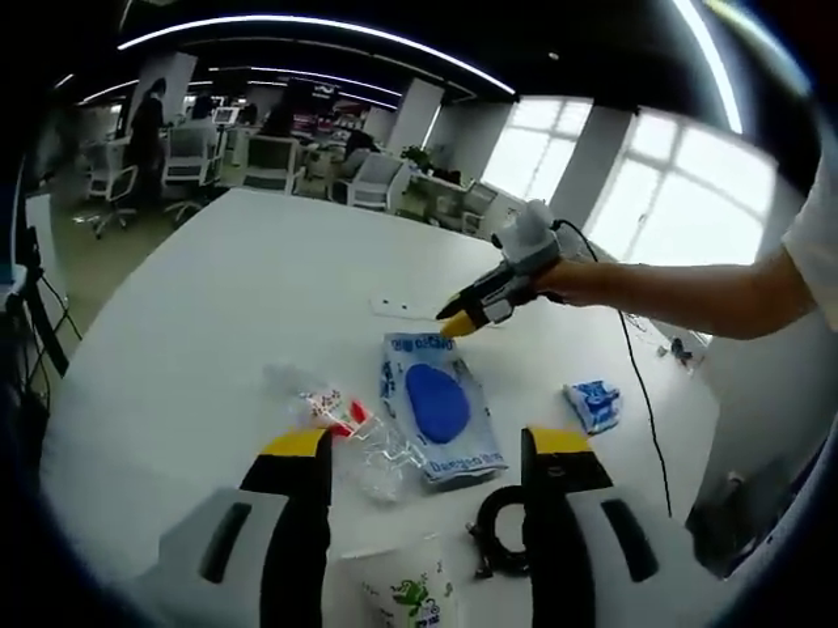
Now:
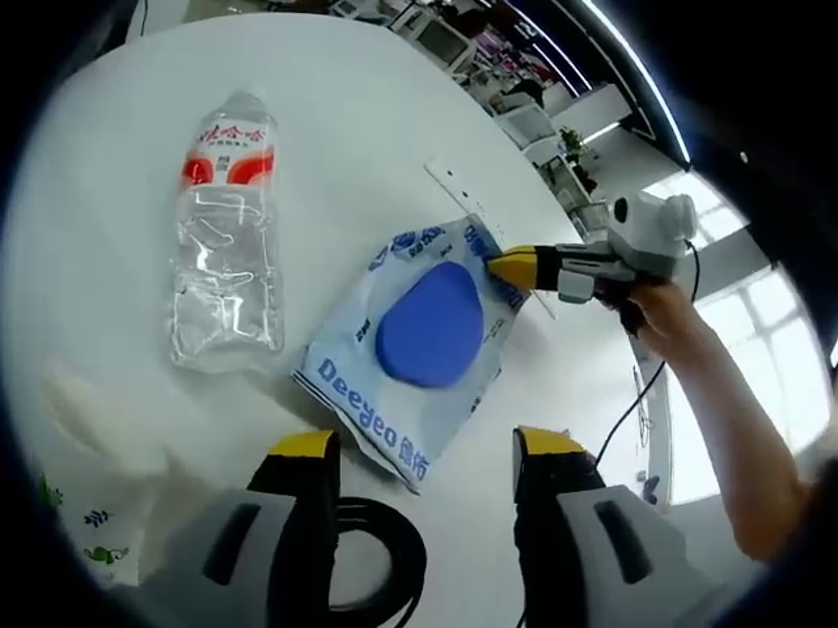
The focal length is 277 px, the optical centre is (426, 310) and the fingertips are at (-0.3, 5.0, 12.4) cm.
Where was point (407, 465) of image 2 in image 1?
[492, 461]
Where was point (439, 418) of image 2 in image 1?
[480, 432]
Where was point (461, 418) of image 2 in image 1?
[487, 421]
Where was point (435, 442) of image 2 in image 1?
[490, 442]
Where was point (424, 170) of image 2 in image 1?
[375, 315]
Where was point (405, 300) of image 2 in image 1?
[414, 402]
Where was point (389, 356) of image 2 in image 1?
[436, 435]
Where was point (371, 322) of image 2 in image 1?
[416, 429]
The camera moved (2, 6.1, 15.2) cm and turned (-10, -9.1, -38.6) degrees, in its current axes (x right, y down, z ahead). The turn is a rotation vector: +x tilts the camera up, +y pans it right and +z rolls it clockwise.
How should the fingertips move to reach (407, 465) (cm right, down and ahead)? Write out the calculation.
Same point in image 1: (492, 461)
Lens distortion: too large to triangulate
Depth by eye ≈ 13.6 cm
Right of the camera ≈ -1.0 cm
Down from the camera ≈ 8.6 cm
Offset = (right, down, depth) − fingertips = (-1.0, 8.6, 13.6) − (-0.3, 5.0, 12.4) = (-0.7, 3.6, 1.2) cm
Would closing now pinch that exact spot? no
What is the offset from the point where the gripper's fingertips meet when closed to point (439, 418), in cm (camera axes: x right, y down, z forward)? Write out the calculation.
Same point in image 1: (480, 432)
Lens distortion: too large to triangulate
Depth by eye ≈ 17.1 cm
Right of the camera ≈ 0.8 cm
Down from the camera ≈ 7.0 cm
Offset = (right, down, depth) − fingertips = (0.8, 7.0, 17.1) − (-0.3, 5.0, 12.4) = (1.1, 2.0, 4.7) cm
Would closing now pinch that exact spot? no
